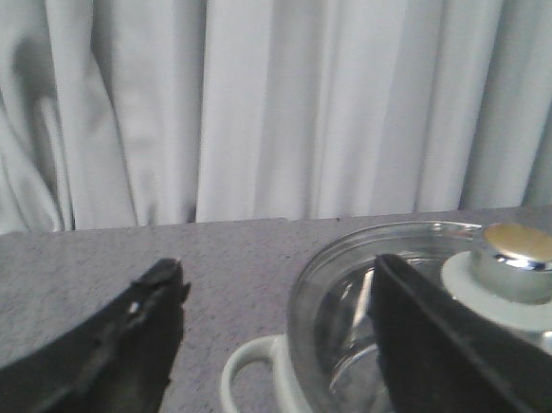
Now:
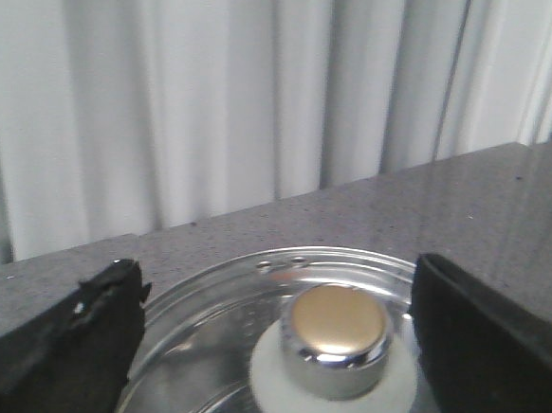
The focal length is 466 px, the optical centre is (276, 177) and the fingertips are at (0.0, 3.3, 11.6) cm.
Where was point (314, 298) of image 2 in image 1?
[502, 229]
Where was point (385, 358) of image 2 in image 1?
out of view
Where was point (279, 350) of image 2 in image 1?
[466, 267]
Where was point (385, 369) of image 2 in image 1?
out of view
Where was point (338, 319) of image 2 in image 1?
[522, 243]
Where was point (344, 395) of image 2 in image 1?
[523, 298]
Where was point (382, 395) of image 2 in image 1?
out of view
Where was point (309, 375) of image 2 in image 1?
[498, 276]
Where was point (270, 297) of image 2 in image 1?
[438, 257]
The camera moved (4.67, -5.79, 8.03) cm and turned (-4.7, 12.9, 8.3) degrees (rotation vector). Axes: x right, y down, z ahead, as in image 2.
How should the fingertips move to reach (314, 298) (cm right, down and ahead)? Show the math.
In image 1: (502, 229)
Lens distortion: small
With the camera's turn undone = (502, 229) rotated by (4.7, -12.9, -8.3) degrees = (385, 165)
Shift in y = 165 - 298 = -133 px
Pixels from centre = 165 - 177 = -12 px
Depth = (focal length * move down - pixels from centre * move ahead) / shift = (466 * (-5.79) - (-12) * 8.03) / (-133) = (-2698.14 - (-96.36)) / (-133) = -2601.78 / (-133) = 19.6 cm
Right of the camera = (x - centre x) * depth / focal length = (314 - 276) * 19.6 / 466 = 1.6 cm
Down from the camera = (y - centre y) * depth / focal length = (298 - 177) * 19.6 / 466 = 5.1 cm
Offset = (right, down, depth) - fingertips = (1.6, 5.1, 19.6) - (0.0, 3.3, 11.6) = (1.6, 1.8, 8.0) cm
Between the fingers? no
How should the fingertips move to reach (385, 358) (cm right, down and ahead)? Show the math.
In image 1: out of view, so can't triangulate
Depth ~ 17.8 cm
Right of the camera = (x - centre x) * depth / focal length = (385 - 276) * 17.8 / 466 = 4.2 cm
Down from the camera = (y - centre y) * depth / focal length = (358 - 177) * 17.8 / 466 = 6.9 cm
Offset = (right, down, depth) - fingertips = (4.2, 6.9, 17.8) - (0.0, 3.3, 11.6) = (4.2, 3.6, 6.2) cm
Between the fingers? no
